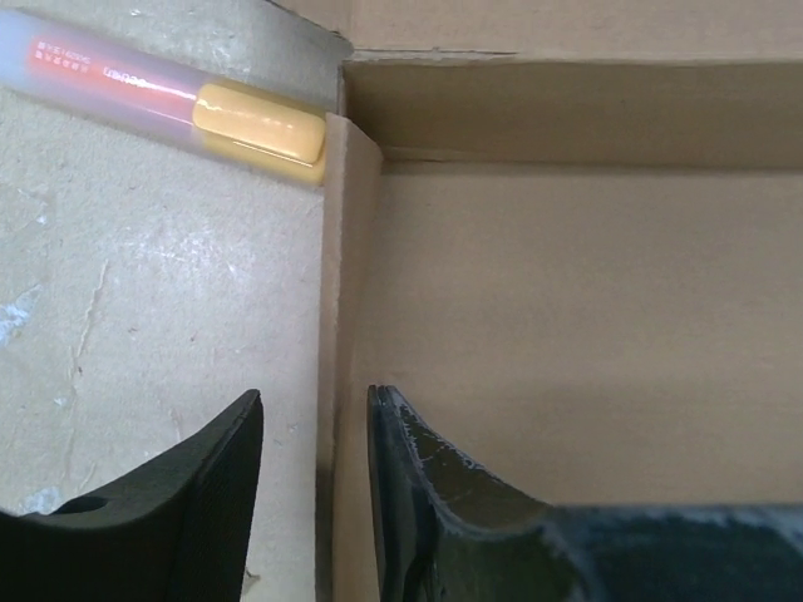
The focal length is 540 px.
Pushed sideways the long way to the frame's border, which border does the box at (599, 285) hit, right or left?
left
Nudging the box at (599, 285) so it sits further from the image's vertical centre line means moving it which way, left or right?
right
